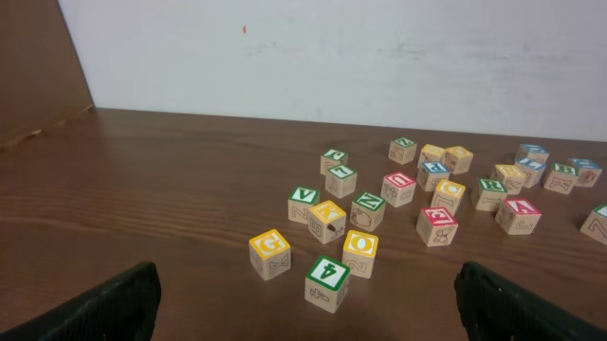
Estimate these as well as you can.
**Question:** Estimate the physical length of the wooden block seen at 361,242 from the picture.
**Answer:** 0.040 m

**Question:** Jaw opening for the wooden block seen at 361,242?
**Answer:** 0.028 m

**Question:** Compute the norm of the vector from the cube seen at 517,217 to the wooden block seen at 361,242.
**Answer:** 0.185 m

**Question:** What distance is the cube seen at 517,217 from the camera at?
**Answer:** 0.336 m

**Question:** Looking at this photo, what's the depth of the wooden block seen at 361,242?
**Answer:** 0.294 m

